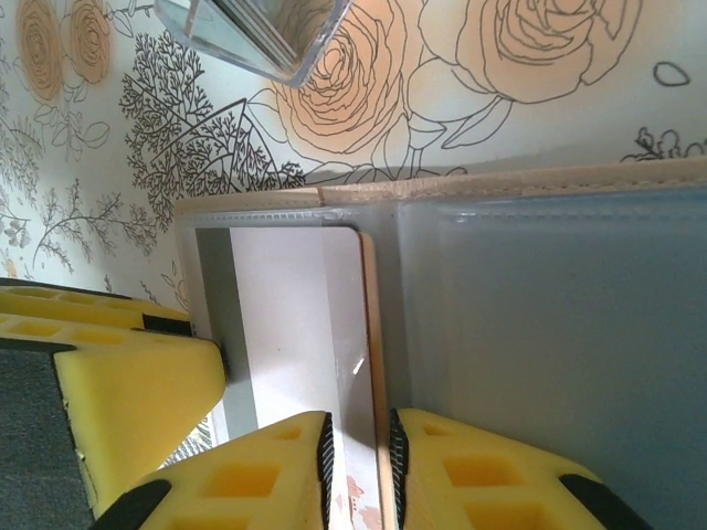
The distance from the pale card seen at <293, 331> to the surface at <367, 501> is 4.2 centimetres.
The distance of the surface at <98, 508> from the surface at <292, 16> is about 10.3 centimetres.
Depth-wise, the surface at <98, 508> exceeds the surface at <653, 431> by 2.4 centimetres.
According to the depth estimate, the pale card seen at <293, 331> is 10.0 centimetres from the camera.
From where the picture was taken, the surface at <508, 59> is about 7.0 centimetres away.
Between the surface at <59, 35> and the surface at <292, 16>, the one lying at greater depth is the surface at <59, 35>.
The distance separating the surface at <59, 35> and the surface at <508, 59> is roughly 16.5 centimetres.
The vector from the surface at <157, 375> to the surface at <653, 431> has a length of 9.4 centimetres.
